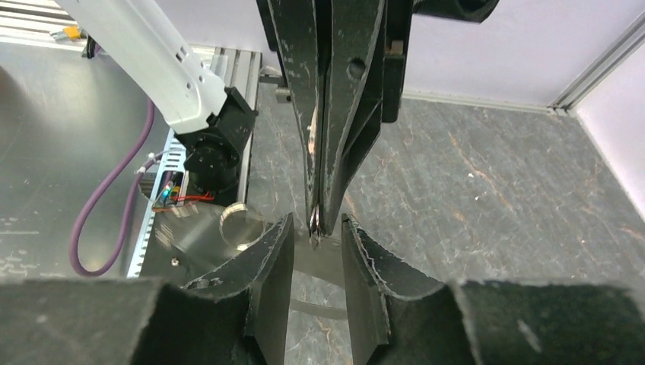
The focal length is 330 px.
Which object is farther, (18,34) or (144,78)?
(18,34)

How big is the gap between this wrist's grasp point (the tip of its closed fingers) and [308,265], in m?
0.299

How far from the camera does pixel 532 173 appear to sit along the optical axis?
608 millimetres

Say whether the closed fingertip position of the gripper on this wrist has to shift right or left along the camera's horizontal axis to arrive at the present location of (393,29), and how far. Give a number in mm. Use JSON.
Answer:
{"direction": "right", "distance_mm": 38}

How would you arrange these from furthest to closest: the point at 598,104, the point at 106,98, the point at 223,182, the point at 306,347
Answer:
the point at 598,104
the point at 106,98
the point at 223,182
the point at 306,347

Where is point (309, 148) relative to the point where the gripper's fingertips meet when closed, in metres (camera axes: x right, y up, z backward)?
(-0.004, 0.033, -0.008)

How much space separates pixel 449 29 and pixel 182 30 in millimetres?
511

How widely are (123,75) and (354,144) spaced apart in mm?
545

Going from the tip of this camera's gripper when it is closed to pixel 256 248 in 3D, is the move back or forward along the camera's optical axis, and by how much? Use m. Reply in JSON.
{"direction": "back", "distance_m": 0.048}

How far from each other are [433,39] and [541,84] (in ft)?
1.015

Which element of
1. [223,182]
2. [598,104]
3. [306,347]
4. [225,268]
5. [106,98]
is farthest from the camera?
[598,104]

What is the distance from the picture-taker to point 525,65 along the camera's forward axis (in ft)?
2.310

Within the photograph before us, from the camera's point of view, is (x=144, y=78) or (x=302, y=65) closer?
(x=302, y=65)

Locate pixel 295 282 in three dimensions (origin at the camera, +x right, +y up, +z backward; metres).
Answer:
(-0.033, -0.127, -0.424)

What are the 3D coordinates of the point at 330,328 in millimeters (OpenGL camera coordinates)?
(12, -176, -400)

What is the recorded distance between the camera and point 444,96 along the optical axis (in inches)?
27.24

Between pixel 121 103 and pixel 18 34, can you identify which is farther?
pixel 18 34

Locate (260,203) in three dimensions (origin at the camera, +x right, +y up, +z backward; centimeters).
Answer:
(-8.8, -2.9, -47.8)

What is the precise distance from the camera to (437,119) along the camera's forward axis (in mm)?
646

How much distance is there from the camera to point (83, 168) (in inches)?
18.01

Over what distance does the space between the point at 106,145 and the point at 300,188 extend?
0.293 m

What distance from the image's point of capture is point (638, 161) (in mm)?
633

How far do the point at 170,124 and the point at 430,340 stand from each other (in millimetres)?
364

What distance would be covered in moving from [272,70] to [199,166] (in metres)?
0.343

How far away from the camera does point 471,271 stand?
47.5 centimetres

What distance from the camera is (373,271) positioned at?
0.083 m

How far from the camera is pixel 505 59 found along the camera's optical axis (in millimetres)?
691
